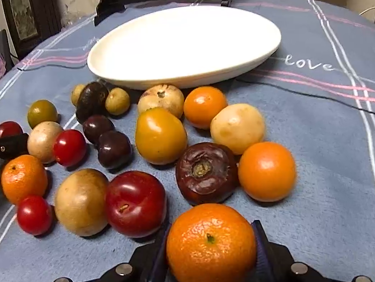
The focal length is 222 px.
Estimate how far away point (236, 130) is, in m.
0.144
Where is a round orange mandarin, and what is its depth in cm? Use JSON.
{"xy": [211, 248], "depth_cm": 9.2}
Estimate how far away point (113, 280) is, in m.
0.066
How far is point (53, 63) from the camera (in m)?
0.305
